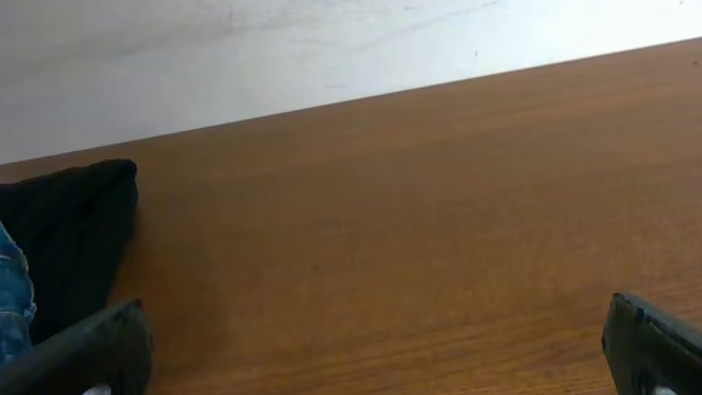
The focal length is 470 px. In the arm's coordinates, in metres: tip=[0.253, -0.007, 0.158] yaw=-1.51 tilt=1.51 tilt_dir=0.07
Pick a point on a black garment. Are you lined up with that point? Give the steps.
Black garment: pixel (65, 233)
Going straight down, the gripper lands: below the image
Offset right in the image ≈ -0.268 m
Offset up in the image ≈ 0.217 m
Image right, in the arm's axes = (cos(yaw), sin(yaw)) = (cos(-1.51), sin(-1.51)) = (0.061, -0.998)
Image up, in the arm's axes = (-sin(yaw), cos(yaw)) = (0.998, 0.061)
Move = offset right * image right + offset up * image up = -0.268 * (0.061, -0.998) + 0.217 * (0.998, 0.061) = (0.200, 0.281) m
Target = tip + move = (0.253, -0.007) + (0.200, 0.281) = (0.453, 0.274) m
Distance to move = sqrt(0.200^2 + 0.281^2) = 0.345 m
Lined up (within 0.02 m)? 0.345 >= 0.02, so no
